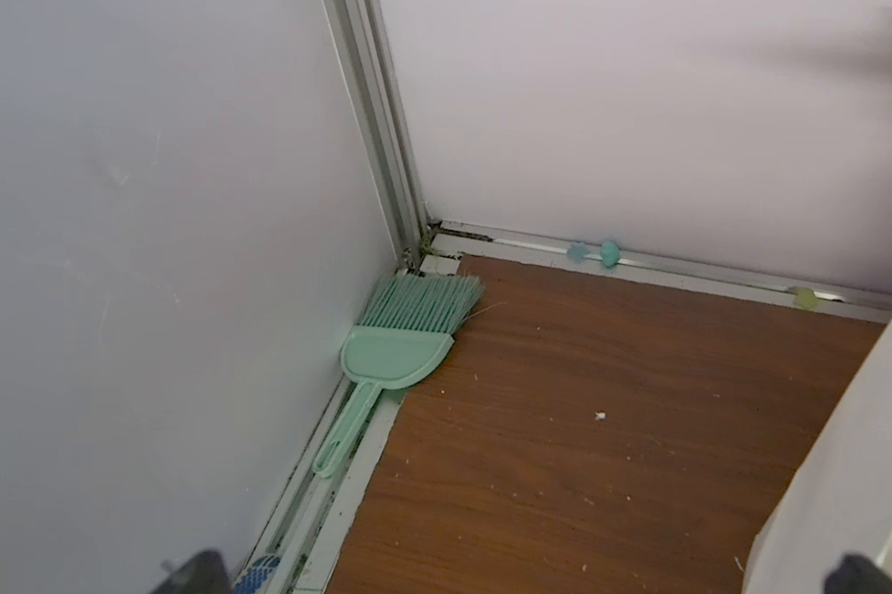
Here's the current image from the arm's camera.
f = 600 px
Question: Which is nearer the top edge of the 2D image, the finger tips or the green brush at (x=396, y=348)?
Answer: the green brush at (x=396, y=348)

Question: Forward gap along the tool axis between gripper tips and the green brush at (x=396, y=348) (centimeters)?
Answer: 35.6

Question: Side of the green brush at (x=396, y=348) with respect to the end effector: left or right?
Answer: left

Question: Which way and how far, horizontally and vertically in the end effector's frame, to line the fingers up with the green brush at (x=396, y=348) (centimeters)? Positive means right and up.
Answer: [-10.8, -25.1]

